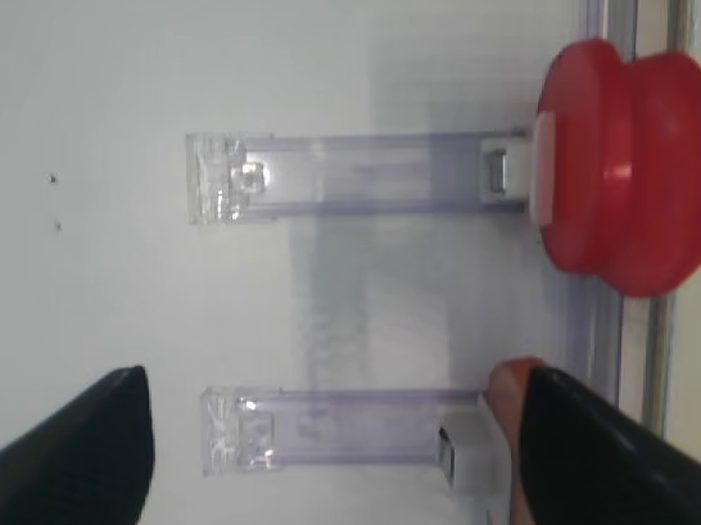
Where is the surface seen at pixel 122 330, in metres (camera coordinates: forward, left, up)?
(0.289, 0.105, -0.031)

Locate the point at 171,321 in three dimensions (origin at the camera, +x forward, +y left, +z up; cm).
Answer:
(28.8, 8.2, -2.7)

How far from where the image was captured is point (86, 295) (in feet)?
0.938

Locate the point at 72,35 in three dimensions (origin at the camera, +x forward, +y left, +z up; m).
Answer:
(0.268, 0.120, 0.098)

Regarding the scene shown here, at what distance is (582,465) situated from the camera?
3.74 inches

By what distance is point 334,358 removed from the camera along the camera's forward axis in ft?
0.956

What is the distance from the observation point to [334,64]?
0.271 metres

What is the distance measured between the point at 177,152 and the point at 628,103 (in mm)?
180

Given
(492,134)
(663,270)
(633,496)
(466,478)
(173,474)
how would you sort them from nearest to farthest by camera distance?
(633,496), (663,270), (466,478), (492,134), (173,474)

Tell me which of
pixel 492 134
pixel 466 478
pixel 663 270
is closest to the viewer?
pixel 663 270

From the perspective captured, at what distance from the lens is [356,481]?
30.1 cm

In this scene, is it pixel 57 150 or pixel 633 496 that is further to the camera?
pixel 57 150

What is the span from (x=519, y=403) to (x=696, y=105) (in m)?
0.113

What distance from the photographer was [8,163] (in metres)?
0.276

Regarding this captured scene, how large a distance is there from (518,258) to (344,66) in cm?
11.5

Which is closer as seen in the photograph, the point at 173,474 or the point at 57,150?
the point at 57,150

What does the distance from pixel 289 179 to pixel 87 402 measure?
0.189 metres

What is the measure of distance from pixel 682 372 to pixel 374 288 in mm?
143

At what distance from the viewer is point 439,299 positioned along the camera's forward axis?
28.7 centimetres

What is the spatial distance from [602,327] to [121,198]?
0.733ft

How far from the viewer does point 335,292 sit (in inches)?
11.29

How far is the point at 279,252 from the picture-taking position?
0.284 metres

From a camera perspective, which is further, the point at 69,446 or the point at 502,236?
the point at 502,236
